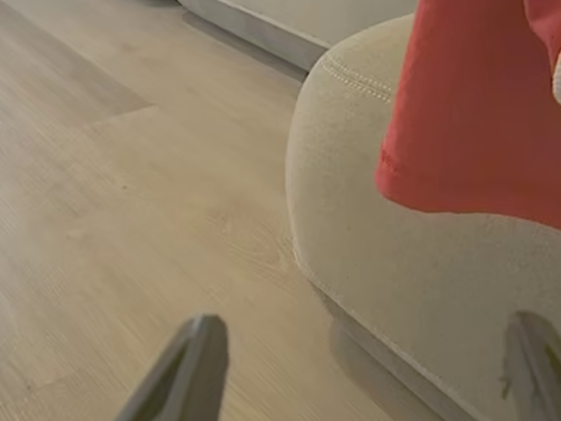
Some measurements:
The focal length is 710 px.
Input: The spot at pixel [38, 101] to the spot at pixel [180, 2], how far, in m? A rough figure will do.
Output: 0.5
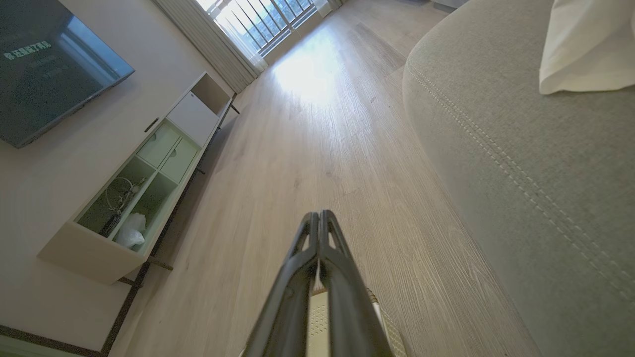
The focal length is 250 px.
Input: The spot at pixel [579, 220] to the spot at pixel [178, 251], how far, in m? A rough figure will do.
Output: 1.6
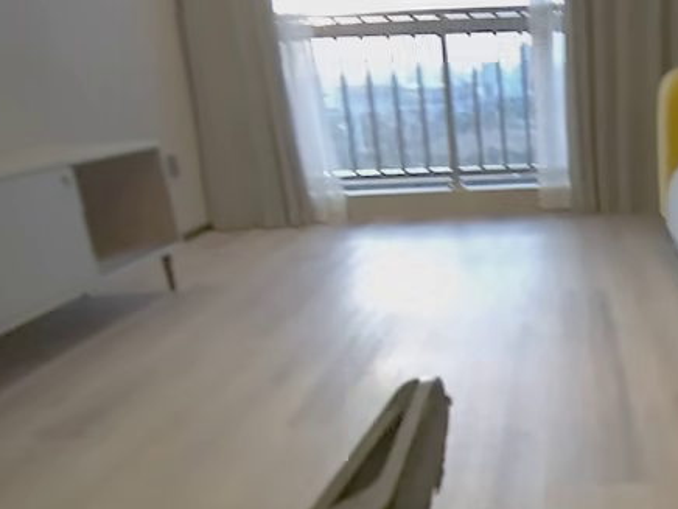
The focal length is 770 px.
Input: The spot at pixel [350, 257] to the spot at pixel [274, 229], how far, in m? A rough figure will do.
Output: 0.8
